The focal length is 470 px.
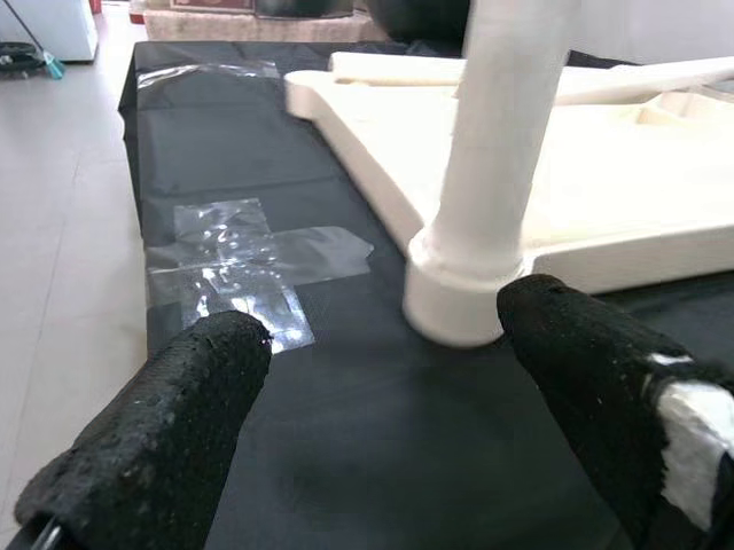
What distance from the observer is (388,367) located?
188mm

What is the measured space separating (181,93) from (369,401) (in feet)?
1.404

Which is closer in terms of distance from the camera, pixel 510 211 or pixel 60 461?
pixel 60 461

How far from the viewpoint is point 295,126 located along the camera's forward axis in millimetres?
415

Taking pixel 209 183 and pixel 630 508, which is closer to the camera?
pixel 630 508

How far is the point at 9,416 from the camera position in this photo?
3.000 ft

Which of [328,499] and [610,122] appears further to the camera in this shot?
[610,122]

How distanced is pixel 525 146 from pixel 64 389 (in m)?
1.115

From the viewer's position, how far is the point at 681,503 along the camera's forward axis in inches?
2.31

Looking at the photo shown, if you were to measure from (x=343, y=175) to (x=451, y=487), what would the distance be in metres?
0.240

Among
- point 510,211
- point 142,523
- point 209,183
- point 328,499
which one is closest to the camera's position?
point 142,523

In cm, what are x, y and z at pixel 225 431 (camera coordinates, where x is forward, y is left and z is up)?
(7.9, 2.5, -2.7)

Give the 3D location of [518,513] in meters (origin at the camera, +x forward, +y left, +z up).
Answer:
(0.143, -0.045, -0.075)

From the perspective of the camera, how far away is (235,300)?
216mm

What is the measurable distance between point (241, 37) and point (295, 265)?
94.5 cm

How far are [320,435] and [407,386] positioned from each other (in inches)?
1.55

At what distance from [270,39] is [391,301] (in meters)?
0.985

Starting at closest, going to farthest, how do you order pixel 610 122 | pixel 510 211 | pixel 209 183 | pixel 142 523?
pixel 142 523
pixel 510 211
pixel 209 183
pixel 610 122

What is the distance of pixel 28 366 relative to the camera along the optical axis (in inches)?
39.94

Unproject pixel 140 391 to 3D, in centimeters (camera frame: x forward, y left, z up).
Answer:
(6.6, 3.4, -1.7)

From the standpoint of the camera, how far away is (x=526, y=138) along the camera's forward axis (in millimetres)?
155

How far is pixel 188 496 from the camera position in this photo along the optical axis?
0.214 feet

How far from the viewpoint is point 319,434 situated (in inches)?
6.32
